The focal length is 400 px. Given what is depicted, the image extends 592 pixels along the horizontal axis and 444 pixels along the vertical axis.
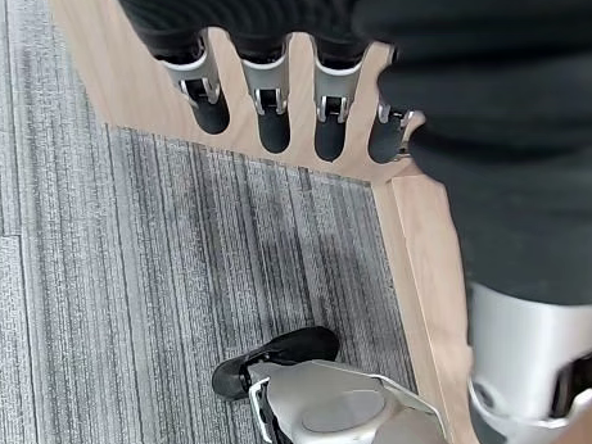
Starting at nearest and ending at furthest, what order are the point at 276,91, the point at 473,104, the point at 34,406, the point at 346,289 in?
1. the point at 473,104
2. the point at 276,91
3. the point at 34,406
4. the point at 346,289

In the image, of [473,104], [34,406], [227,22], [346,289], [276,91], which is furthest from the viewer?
[346,289]

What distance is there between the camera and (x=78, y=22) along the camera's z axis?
0.373 metres

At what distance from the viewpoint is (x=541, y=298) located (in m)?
0.064

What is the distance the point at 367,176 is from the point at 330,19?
0.553m

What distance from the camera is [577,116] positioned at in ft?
0.163

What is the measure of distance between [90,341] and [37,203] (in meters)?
0.198

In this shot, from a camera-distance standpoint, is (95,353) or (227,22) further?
(95,353)

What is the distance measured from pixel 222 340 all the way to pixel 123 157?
298mm

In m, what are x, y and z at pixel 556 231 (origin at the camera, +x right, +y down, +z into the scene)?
(0.037, 0.001, 0.057)

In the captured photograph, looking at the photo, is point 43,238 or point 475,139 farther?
point 43,238

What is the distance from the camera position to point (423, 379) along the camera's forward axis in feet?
1.938

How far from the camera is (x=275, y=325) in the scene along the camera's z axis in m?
0.583

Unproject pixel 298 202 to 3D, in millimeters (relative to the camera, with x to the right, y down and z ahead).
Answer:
(4, -31, 640)

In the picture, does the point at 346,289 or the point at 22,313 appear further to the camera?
the point at 346,289

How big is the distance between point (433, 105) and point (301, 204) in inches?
22.79

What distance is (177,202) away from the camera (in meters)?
0.590

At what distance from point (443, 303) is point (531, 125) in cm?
58.5

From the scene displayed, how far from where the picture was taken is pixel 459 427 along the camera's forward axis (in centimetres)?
54.3

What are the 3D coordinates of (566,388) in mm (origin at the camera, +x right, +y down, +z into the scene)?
(50, 30, 72)

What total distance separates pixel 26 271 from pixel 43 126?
0.663 ft

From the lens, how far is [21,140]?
0.560m

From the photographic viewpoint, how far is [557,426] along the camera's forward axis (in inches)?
2.97
